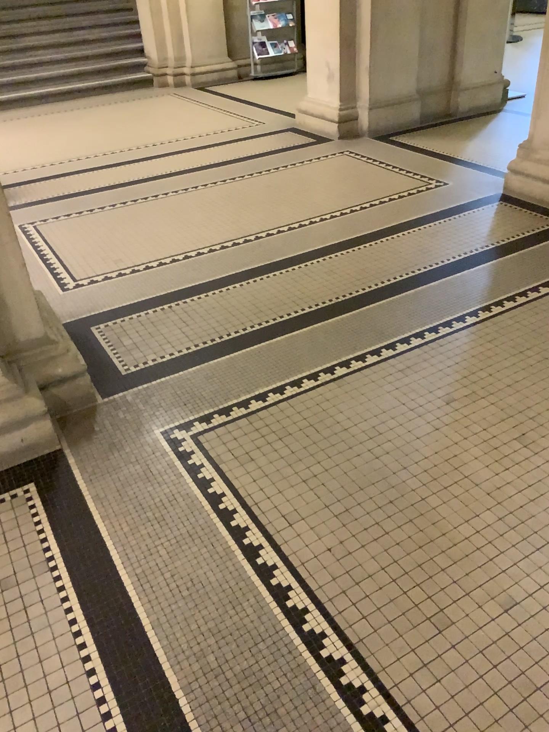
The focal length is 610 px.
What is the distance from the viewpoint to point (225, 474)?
79.1 inches

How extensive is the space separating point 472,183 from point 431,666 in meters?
3.63

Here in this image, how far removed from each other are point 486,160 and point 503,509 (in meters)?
3.79

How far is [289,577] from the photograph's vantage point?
5.43ft

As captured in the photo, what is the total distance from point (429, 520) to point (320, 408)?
2.05 ft

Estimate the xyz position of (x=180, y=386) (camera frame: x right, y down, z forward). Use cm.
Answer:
(-37, 11, 245)

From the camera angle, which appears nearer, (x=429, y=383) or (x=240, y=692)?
(x=240, y=692)

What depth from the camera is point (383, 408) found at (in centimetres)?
225

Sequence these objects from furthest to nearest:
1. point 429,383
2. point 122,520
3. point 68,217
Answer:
point 68,217 > point 429,383 > point 122,520

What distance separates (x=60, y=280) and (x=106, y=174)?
1.86 metres

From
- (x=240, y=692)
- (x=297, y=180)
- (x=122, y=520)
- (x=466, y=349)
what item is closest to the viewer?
(x=240, y=692)

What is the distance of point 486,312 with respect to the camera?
2811 millimetres

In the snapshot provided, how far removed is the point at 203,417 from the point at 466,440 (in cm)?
93

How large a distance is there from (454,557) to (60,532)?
45.1 inches

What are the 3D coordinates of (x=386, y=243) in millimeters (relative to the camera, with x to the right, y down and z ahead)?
(653, -666, 3545)

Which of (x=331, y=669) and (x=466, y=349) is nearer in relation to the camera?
(x=331, y=669)

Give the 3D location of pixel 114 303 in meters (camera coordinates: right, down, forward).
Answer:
(-0.80, -0.28, 3.09)

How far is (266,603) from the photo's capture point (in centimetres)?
160

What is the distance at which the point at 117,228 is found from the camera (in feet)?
13.0

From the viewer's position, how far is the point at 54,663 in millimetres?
1493

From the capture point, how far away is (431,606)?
1.56 meters

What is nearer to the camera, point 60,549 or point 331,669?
point 331,669

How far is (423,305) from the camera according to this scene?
9.53 ft
